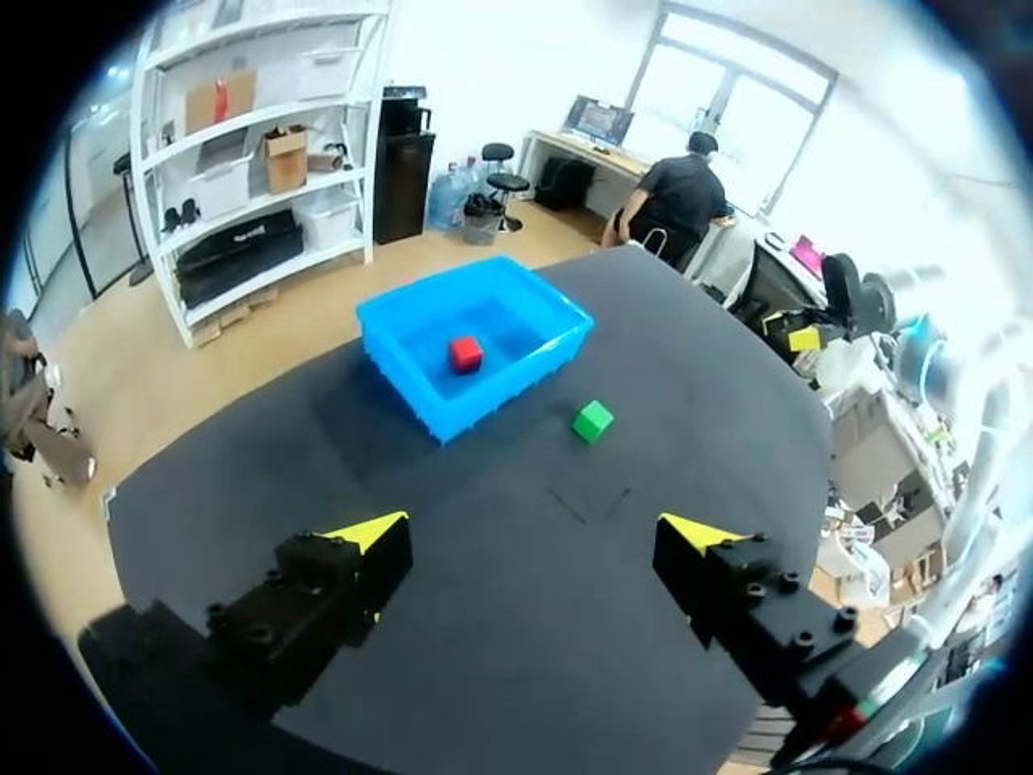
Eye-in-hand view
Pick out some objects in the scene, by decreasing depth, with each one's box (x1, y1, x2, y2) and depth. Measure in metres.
black bag: [534, 158, 594, 210], 2.524 m
computer monitor: [565, 95, 634, 147], 2.146 m
black stool: [481, 144, 531, 232], 1.934 m
blue water bottle: [428, 163, 462, 231], 1.856 m
black cabinet: [373, 132, 436, 245], 1.430 m
white storage box: [294, 197, 358, 250], 1.275 m
blue plastic bin: [357, 257, 594, 444], 0.462 m
red cube: [449, 336, 483, 375], 0.363 m
green cube: [573, 400, 613, 444], 0.358 m

